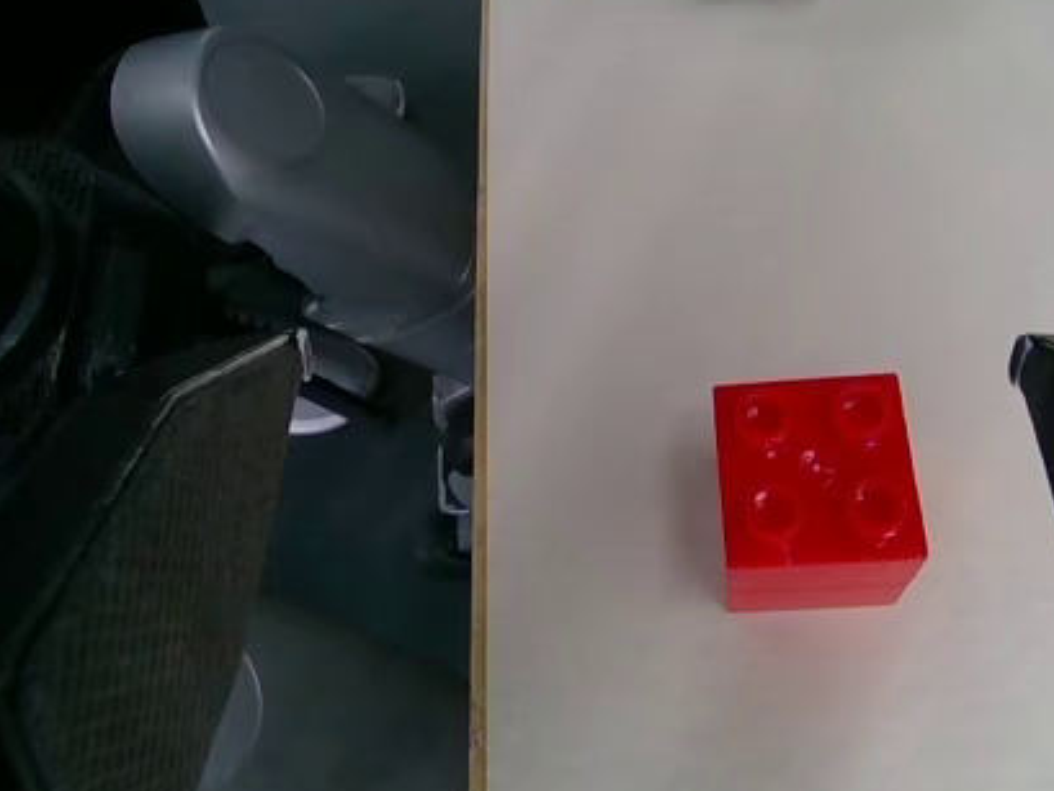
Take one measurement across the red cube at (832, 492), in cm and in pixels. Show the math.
Real span ~ 3.1 cm
Edge pixels: (719, 502), (916, 486)
Span in the image = sqrt((916 - 719)**2 + (502 - 486)**2) = 198 px
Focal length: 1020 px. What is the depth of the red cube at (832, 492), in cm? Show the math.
Depth = focal length * real span / span in the image = 1020 * 3.1 / 198 = 16.0 cm
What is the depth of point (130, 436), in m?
0.069
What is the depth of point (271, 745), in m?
0.293
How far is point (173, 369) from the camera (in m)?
0.079
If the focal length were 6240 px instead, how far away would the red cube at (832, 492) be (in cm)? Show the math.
Depth = focal length * real span / span in the image = 6240 * 3.1 / 198 = 97.7 cm
